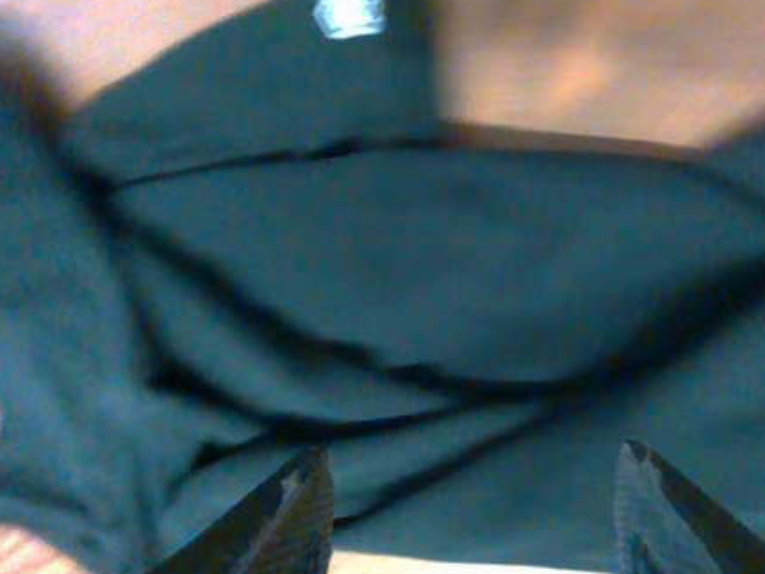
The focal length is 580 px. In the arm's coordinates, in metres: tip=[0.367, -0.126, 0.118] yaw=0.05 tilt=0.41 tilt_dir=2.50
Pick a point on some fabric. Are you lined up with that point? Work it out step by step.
Fabric: at (248, 280)
Where the gripper would land: (581, 315)
Offset right in the picture ≈ -0.141 m
Offset up in the picture ≈ 0.007 m
Picture right, in the arm's axes = (cos(yaw), sin(yaw)) = (cos(0.05), sin(0.05)) = (0.999, 0.050)
Picture up, in the arm's axes = (-sin(yaw), cos(yaw)) = (-0.050, 0.999)
Move = offset right · picture right + offset up · picture up = -0.141 · (0.999, 0.050) + 0.007 · (-0.050, 0.999) = (-0.141, 0.000) m
New position = tip + move = (0.367, -0.126) + (-0.141, 0.000) = (0.226, -0.126) m
Distance to move = √((-0.141)² + 0.000²) = 0.141 m
Lined up (within 0.02 m)? 0.141 ≥ 0.02, so no
